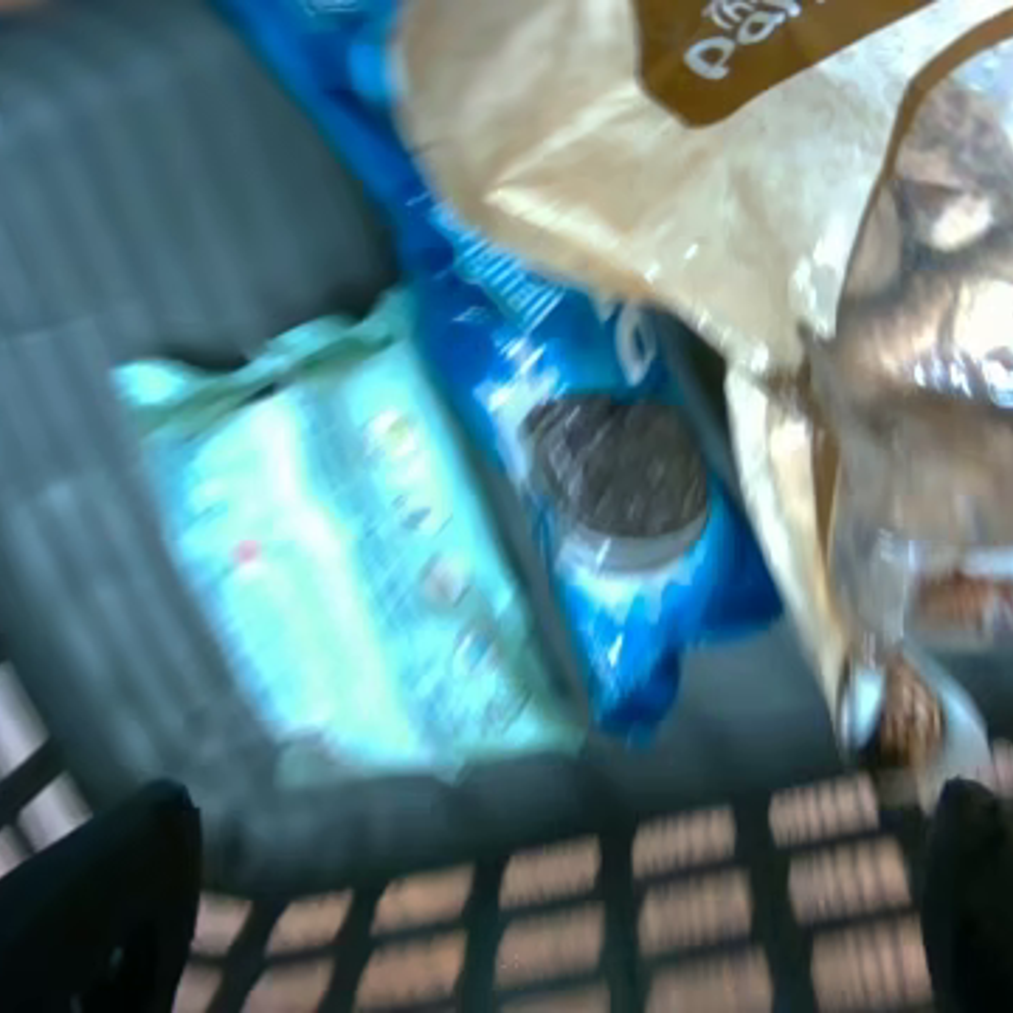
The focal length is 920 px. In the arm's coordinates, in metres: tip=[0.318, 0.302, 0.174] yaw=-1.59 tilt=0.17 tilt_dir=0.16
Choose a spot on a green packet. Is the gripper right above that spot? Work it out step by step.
Green packet: at (327, 524)
Where the gripper would land: (564, 485)
Error right in the image ≈ -0.057 m
Error up in the image ≈ -0.006 m
Image right, in the arm's axes = (cos(yaw), sin(yaw)) = (cos(-1.59), sin(-1.59)) = (-0.019, -1.000)
Image up, in the arm's axes = (-sin(yaw), cos(yaw)) = (1.000, -0.019)
Move = error right × image right + error up × image up = -0.057 × (-0.019, -1.000) + (-0.006) × (1.000, -0.019) = (-0.005, 0.057) m
Goal = tip + move = (0.318, 0.302) + (-0.005, 0.057) = (0.313, 0.359) m
Length of the move = √((-0.005)² + 0.057²) = 0.057 m
Lined up (within 0.02 m)? 0.057 ≥ 0.02, so no
